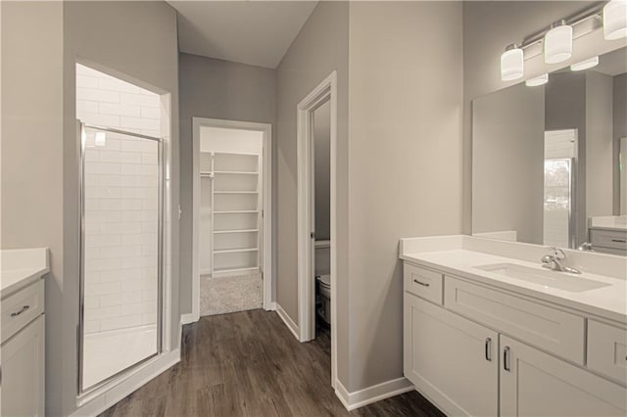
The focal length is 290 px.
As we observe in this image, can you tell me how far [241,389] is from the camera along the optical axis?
6.29 feet

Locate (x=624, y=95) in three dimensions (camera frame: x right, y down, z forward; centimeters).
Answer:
(145, -53, 133)

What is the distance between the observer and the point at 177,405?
1.76 m

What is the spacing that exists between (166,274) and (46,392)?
0.91 m

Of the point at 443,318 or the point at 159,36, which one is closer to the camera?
the point at 443,318

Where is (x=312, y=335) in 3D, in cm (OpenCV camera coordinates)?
(-1, 115, 259)

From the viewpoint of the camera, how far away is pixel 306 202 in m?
2.57

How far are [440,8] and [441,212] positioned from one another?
4.69 ft

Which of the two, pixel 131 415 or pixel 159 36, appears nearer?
pixel 131 415

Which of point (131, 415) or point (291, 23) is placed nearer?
point (131, 415)

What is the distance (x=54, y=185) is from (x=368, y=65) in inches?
74.4

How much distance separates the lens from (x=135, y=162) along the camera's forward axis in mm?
2285

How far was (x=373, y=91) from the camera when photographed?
1.77 meters

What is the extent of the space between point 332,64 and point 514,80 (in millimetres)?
1141

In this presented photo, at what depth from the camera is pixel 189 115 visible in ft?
9.60

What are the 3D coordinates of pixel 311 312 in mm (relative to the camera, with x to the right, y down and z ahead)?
(-22, 941, 2576)

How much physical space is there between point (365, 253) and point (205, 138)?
12.9 ft

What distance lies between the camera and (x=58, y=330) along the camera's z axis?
1519 millimetres

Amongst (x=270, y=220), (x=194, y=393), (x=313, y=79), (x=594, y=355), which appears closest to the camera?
(x=594, y=355)

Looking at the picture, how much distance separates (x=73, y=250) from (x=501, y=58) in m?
2.77

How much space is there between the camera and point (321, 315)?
9.69ft

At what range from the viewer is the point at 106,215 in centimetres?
234

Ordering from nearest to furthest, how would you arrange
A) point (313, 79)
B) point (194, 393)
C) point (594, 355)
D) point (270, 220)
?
point (594, 355)
point (194, 393)
point (313, 79)
point (270, 220)
